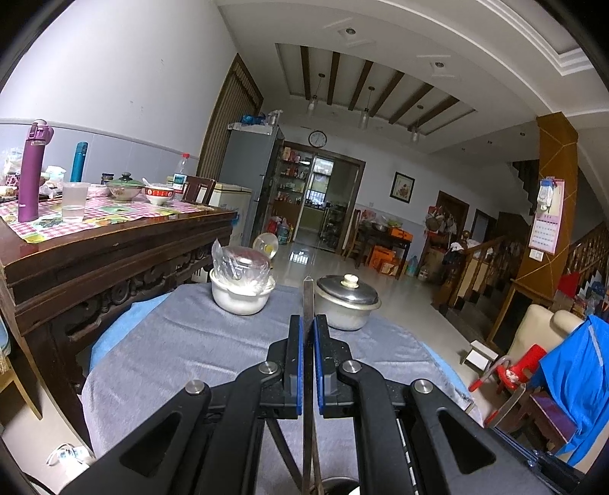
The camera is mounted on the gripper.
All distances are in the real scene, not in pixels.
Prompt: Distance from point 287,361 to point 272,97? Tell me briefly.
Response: I get 4.66 m.

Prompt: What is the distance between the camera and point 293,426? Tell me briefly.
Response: About 0.31 m.

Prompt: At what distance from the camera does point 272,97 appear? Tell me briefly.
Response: Estimated at 3.54 m.

